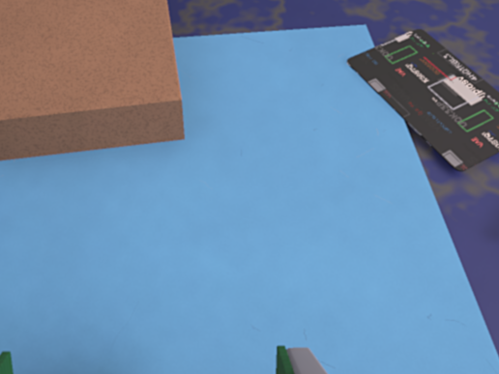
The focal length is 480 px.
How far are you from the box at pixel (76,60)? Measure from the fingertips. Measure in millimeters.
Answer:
152 mm
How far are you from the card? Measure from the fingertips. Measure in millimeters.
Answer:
205 mm
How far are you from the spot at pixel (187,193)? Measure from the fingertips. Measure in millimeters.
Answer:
101 mm
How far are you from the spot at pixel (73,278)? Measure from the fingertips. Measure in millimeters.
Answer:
78 mm
